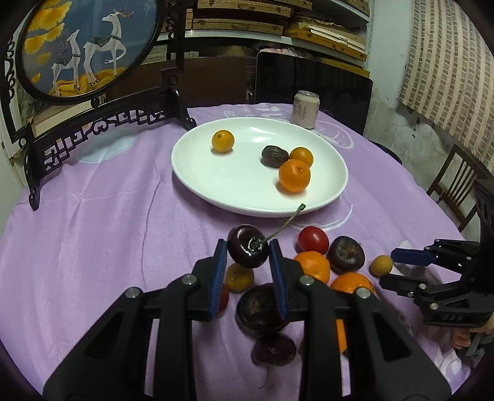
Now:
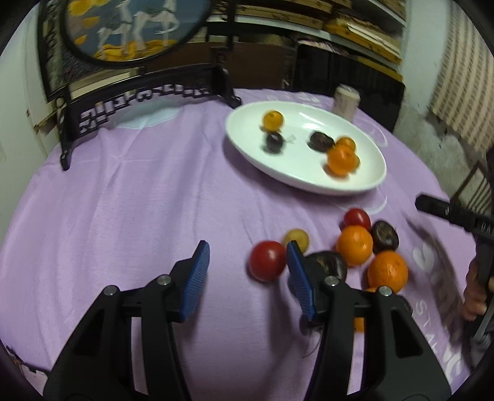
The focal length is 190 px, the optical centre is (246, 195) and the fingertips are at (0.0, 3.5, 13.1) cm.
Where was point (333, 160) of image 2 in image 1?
[285, 177]
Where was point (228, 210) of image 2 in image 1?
[174, 245]
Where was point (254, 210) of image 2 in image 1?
[199, 244]
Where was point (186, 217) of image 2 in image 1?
[134, 257]
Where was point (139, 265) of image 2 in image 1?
[100, 305]
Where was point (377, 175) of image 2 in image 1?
[338, 186]
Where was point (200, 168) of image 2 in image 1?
[148, 203]
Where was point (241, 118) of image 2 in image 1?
[188, 143]
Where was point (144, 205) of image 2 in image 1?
[100, 246]
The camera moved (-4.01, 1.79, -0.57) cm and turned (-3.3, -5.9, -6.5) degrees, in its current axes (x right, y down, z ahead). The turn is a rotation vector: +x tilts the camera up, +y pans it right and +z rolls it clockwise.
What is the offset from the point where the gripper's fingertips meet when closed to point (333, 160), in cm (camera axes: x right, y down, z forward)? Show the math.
In image 1: (285, 177)
Lens distortion: too large to triangulate
Depth by eye: about 22.3 cm
Right of the camera: about 11.1 cm
Down from the camera: about -4.5 cm
Offset = (right, down, depth) - fingertips = (11.1, -4.5, 22.3) - (0.0, 3.5, 13.1) = (11.1, -8.0, 9.2) cm
Is that point where the fingertips would close? no
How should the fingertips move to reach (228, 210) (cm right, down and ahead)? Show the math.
In image 1: (174, 245)
Lens distortion: too large to triangulate
Depth by eye: about 19.1 cm
Right of the camera = (x - centre x) * depth / focal length = (228 - 246) * 19.1 / 190 = -1.8 cm
Down from the camera = (y - centre y) * depth / focal length = (210 - 195) * 19.1 / 190 = 1.5 cm
Offset = (right, down, depth) - fingertips = (-1.8, 1.5, 19.1) - (0.0, 3.5, 13.1) = (-1.8, -2.0, 6.0) cm
Is that point where the fingertips would close? no
